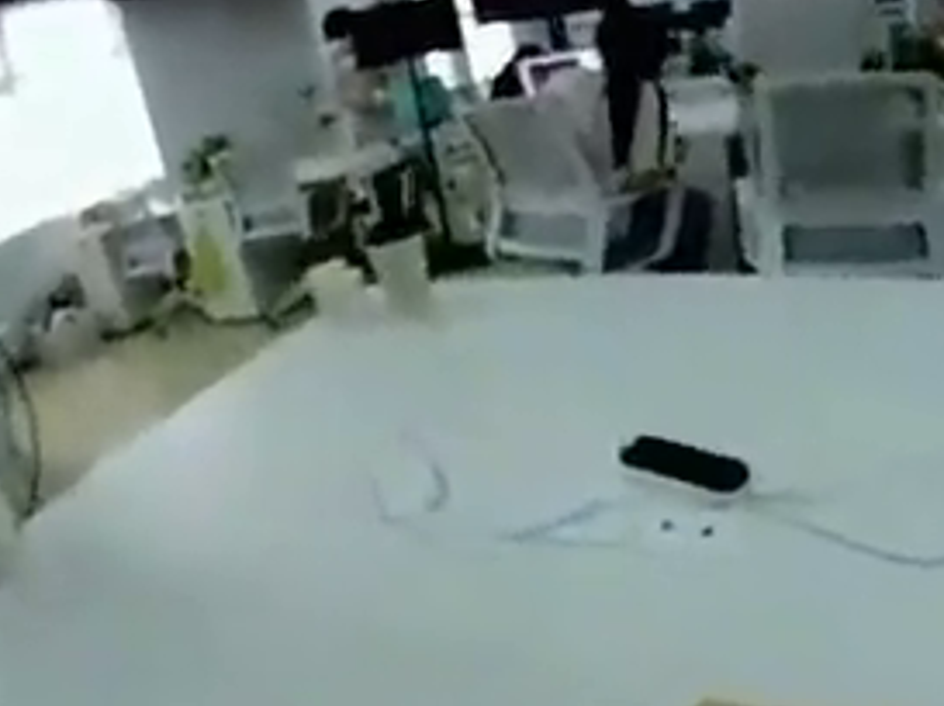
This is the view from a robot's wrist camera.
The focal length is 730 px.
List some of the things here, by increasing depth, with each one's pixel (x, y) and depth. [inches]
1. black rectangular device: [665, 458]; 23.0 in
2. white cup: [402, 264]; 39.6 in
3. white cup: [337, 288]; 44.0 in
4. gray office chair: [551, 202]; 84.1 in

